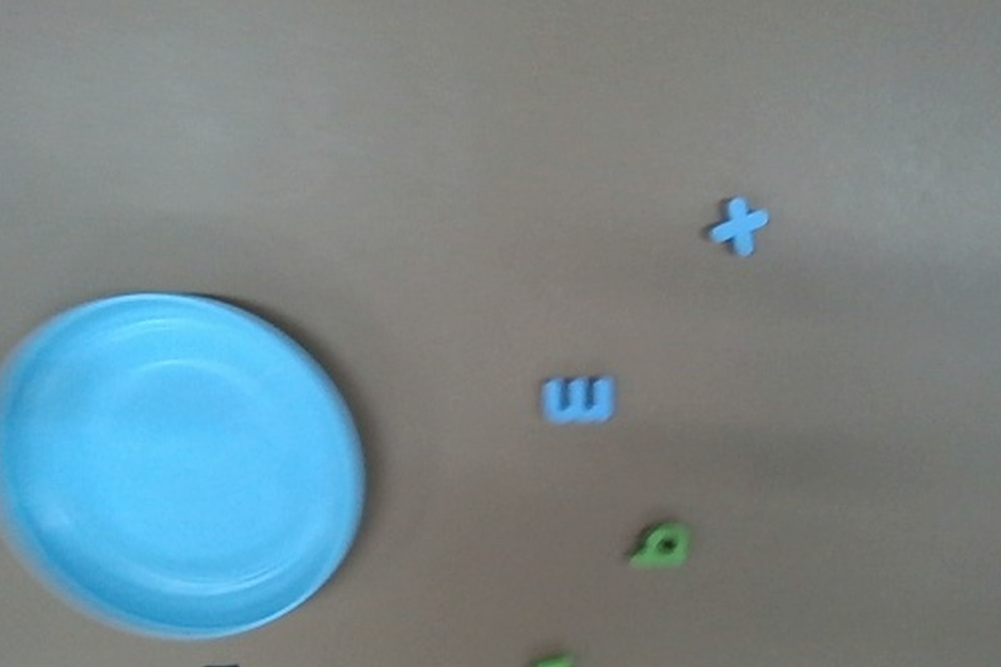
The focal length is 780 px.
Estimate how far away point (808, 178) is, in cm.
41.2
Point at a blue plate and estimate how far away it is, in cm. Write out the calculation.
Position in the image: (174, 456)
Opposite edges: (171, 296), (171, 636)
Span in the image = 636 - 296 = 340 px
Actual span ≈ 19.6 cm
Depth = focal length * actual span / span in the image = 780 * 19.6 / 340 = 45.0 cm
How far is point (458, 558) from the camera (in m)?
0.47
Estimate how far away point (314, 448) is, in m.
0.44
